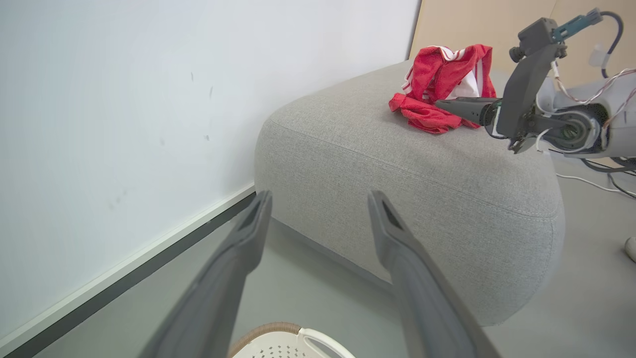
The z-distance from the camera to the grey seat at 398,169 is 14.4 inches.
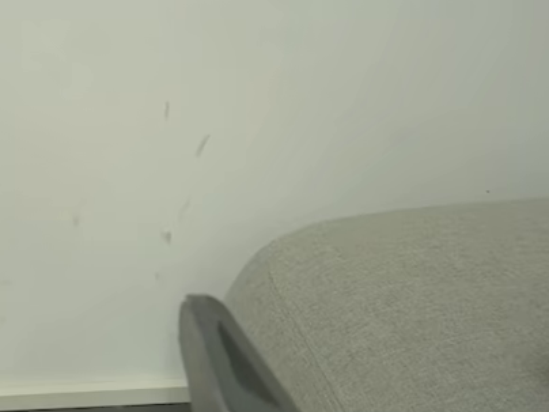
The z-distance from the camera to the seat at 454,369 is 14.0 inches.
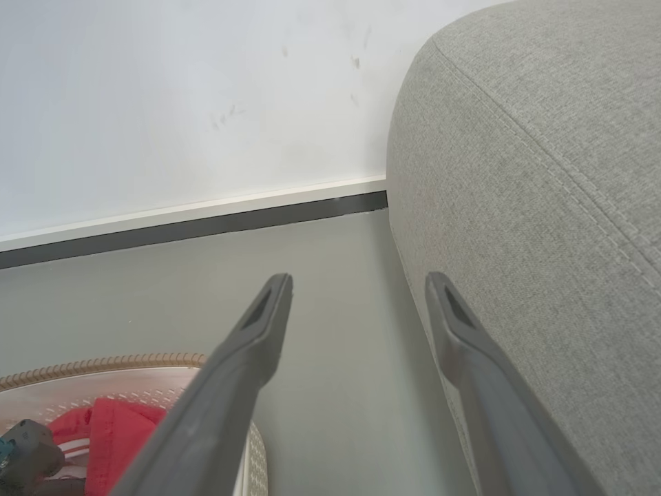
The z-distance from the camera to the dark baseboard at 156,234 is 24.1 inches.
